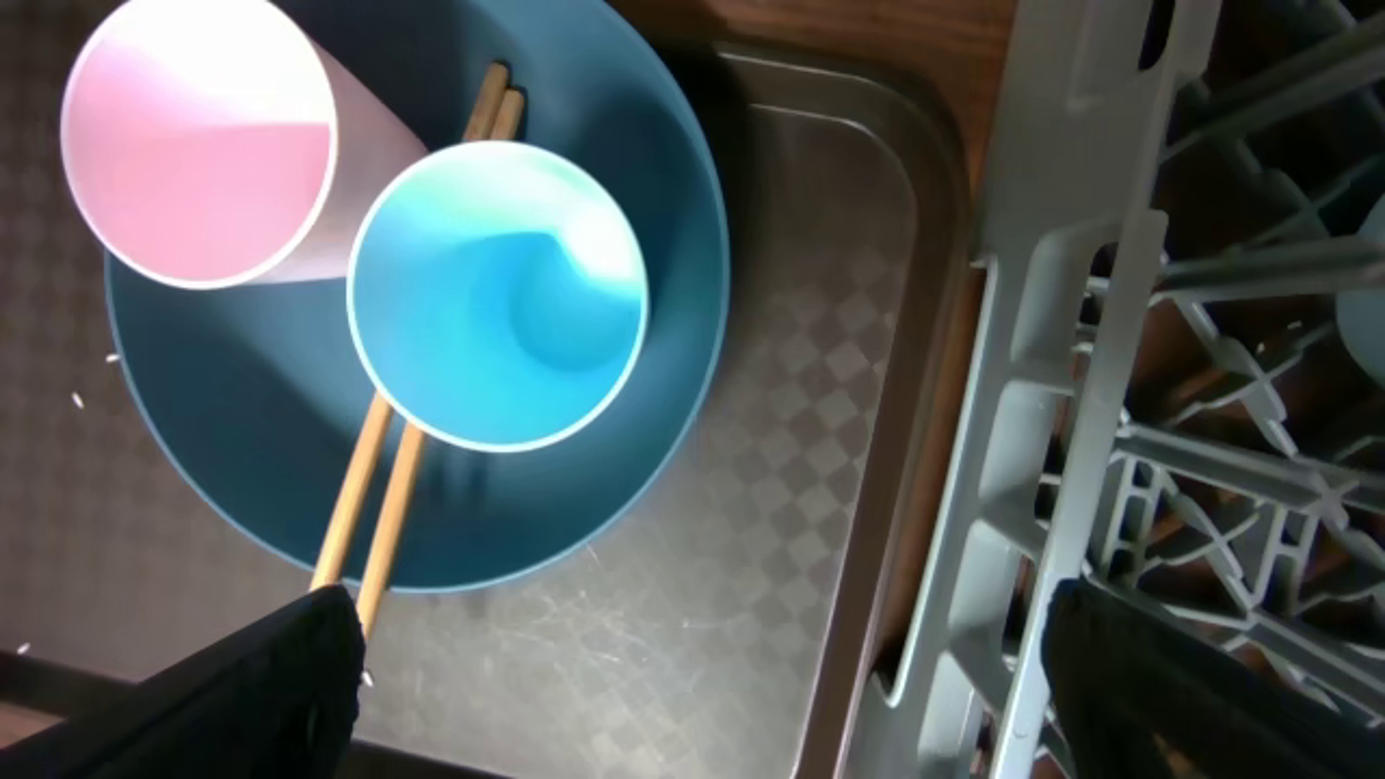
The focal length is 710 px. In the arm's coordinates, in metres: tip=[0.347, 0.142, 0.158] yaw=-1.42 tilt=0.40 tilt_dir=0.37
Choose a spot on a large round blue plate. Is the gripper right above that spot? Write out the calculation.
Large round blue plate: pixel (243, 368)
Going straight down, the gripper lands at: (729, 463)
Error right in the image ≈ -0.178 m
Error up in the image ≈ 0.034 m
Image right, in the arm's axes = (cos(yaw), sin(yaw)) = (cos(-1.42), sin(-1.42)) = (0.150, -0.989)
Image up, in the arm's axes = (-sin(yaw), cos(yaw)) = (0.989, 0.150)
Move = error right * image right + error up * image up = -0.178 * (0.150, -0.989) + 0.034 * (0.989, 0.150) = (0.007, 0.181) m
New position = tip + move = (0.347, 0.142) + (0.007, 0.181) = (0.354, 0.323) m
Distance to move = sqrt(0.007^2 + 0.181^2) = 0.181 m
Lined up (within 0.02 m)? 0.181 >= 0.02, so no
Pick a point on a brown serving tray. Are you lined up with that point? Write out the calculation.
Brown serving tray: pixel (665, 658)
Going straight down, the gripper lands at: (729, 463)
Error right in the image ≈ -0.025 m
Error up in the image ≈ -0.076 m
Image right, in the arm's axes = (cos(yaw), sin(yaw)) = (cos(-1.42), sin(-1.42)) = (0.150, -0.989)
Image up, in the arm's axes = (-sin(yaw), cos(yaw)) = (0.989, 0.150)
Move = error right * image right + error up * image up = -0.025 * (0.150, -0.989) + (-0.076) * (0.989, 0.150) = (-0.079, 0.013) m
New position = tip + move = (0.347, 0.142) + (-0.079, 0.013) = (0.268, 0.155) m
Distance to move = sqrt((-0.079)^2 + 0.013^2) = 0.080 m
Lined up (within 0.02 m)? 0.080 >= 0.02, so no
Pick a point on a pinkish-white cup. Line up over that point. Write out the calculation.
Pinkish-white cup: pixel (239, 150)
Going straight down, the gripper lands at: (729, 463)
Error right in the image ≈ -0.157 m
Error up in the image ≈ 0.105 m
Image right, in the arm's axes = (cos(yaw), sin(yaw)) = (cos(-1.42), sin(-1.42)) = (0.150, -0.989)
Image up, in the arm's axes = (-sin(yaw), cos(yaw)) = (0.989, 0.150)
Move = error right * image right + error up * image up = -0.157 * (0.150, -0.989) + 0.105 * (0.989, 0.150) = (0.080, 0.171) m
New position = tip + move = (0.347, 0.142) + (0.080, 0.171) = (0.427, 0.313) m
Distance to move = sqrt(0.080^2 + 0.171^2) = 0.189 m
Lined up to begin with (within 0.02 m)? 0.189 >= 0.02, so no
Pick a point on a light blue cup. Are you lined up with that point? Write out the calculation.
Light blue cup: pixel (498, 284)
Going straight down, the gripper lands at: (729, 463)
Error right in the image ≈ -0.081 m
Error up in the image ≈ 0.065 m
Image right, in the arm's axes = (cos(yaw), sin(yaw)) = (cos(-1.42), sin(-1.42)) = (0.150, -0.989)
Image up, in the arm's axes = (-sin(yaw), cos(yaw)) = (0.989, 0.150)
Move = error right * image right + error up * image up = -0.081 * (0.150, -0.989) + 0.065 * (0.989, 0.150) = (0.052, 0.090) m
New position = tip + move = (0.347, 0.142) + (0.052, 0.090) = (0.399, 0.232) m
Distance to move = sqrt(0.052^2 + 0.090^2) = 0.104 m
Lined up (within 0.02 m)? 0.104 >= 0.02, so no
